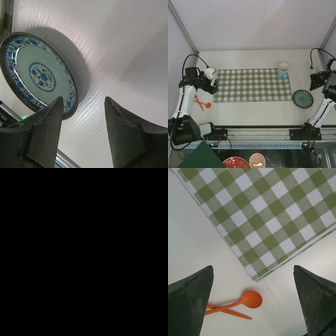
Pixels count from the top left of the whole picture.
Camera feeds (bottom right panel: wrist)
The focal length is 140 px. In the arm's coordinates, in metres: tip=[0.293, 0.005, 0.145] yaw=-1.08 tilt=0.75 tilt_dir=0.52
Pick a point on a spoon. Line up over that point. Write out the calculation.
Spoon: pixel (247, 300)
Going straight down, the gripper lands at: (256, 253)
Error right in the image ≈ -0.019 m
Error up in the image ≈ -0.100 m
Image right, in the arm's axes = (cos(yaw), sin(yaw)) = (cos(-1.08), sin(-1.08)) = (0.471, -0.882)
Image up, in the arm's axes = (-sin(yaw), cos(yaw)) = (0.882, 0.471)
Move = error right * image right + error up * image up = -0.019 * (0.471, -0.882) + (-0.100) * (0.882, 0.471) = (-0.097, -0.030) m
Target = tip + move = (0.293, 0.005) + (-0.097, -0.030) = (0.196, -0.025) m
Length of the move = sqrt((-0.097)^2 + (-0.030)^2) = 0.102 m
Already lined up (within 0.02 m)? 0.102 >= 0.02, so no
